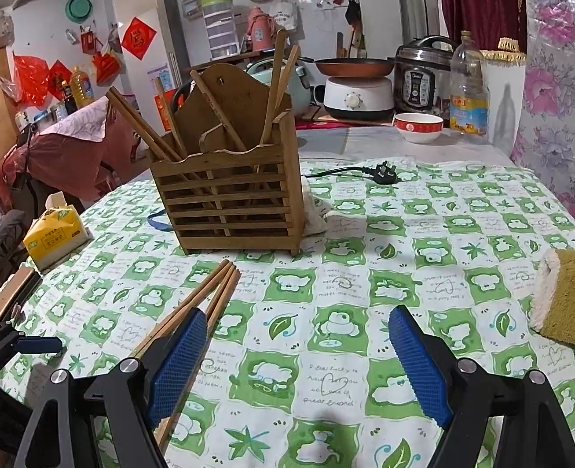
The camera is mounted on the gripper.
From where this photo was taken, how far away is the surface at (335, 128)? 74.4 cm
The surface at (377, 399) or the surface at (529, 219): which one is farther away from the camera? the surface at (529, 219)
From the surface at (250, 158), how far is the surface at (335, 128)? 59.4 cm
Give the 3D distance separating the surface at (377, 399) and the surface at (529, 219). 32.0 cm
How far away does the surface at (355, 362) sit from the point where this was shot? 16.9 cm
In this picture, how far from the camera is the surface at (250, 158)? 23.0 cm
The surface at (259, 25) is how far from the camera? 157.1 cm
